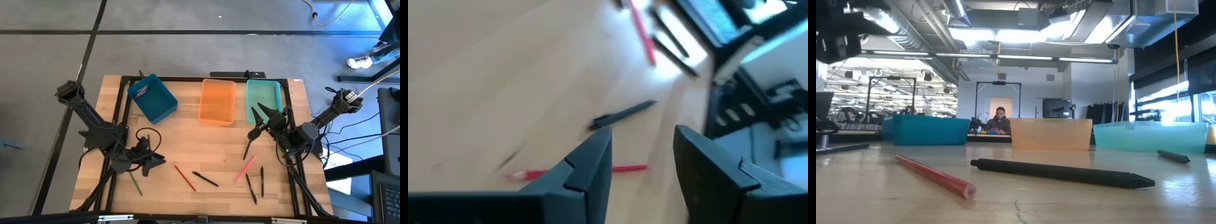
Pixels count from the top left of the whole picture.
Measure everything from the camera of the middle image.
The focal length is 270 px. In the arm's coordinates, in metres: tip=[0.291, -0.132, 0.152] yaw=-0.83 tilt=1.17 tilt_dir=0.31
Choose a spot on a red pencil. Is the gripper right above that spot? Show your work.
Red pencil: pixel (627, 168)
Spot straight below the gripper: (485, 209)
Gap right in the picture: about 0.143 m
Gap up in the picture: about 0.068 m
Picture right, in the arm's axes = (cos(yaw), sin(yaw)) = (cos(-0.83), sin(-0.83)) = (0.675, -0.738)
Picture up, in the arm's axes = (-sin(yaw), cos(yaw)) = (0.738, 0.675)
Move = gap right * picture right + gap up * picture up = 0.143 * (0.675, -0.738) + 0.068 * (0.738, 0.675) = (0.147, -0.060) m
Target = tip + move = (0.291, -0.132) + (0.147, -0.060) = (0.438, -0.192) m
Length of the move = sqrt(0.147^2 + (-0.060)^2) = 0.159 m
Lined up (within 0.02 m)? 0.159 >= 0.02, so no
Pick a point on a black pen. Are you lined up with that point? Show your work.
Black pen: pixel (623, 115)
Spot straight below the gripper: (485, 209)
Gap right in the picture: about 0.133 m
Gap up in the picture: about 0.135 m
Picture right, in the arm's axes = (cos(yaw), sin(yaw)) = (cos(-0.83), sin(-0.83)) = (0.675, -0.738)
Picture up, in the arm's axes = (-sin(yaw), cos(yaw)) = (0.738, 0.675)
Move = gap right * picture right + gap up * picture up = 0.133 * (0.675, -0.738) + 0.135 * (0.738, 0.675) = (0.189, -0.007) m
Target = tip + move = (0.291, -0.132) + (0.189, -0.007) = (0.480, -0.139) m
Length of the move = sqrt(0.189^2 + (-0.007)^2) = 0.189 m
Lined up (within 0.02 m)? 0.189 >= 0.02, so no
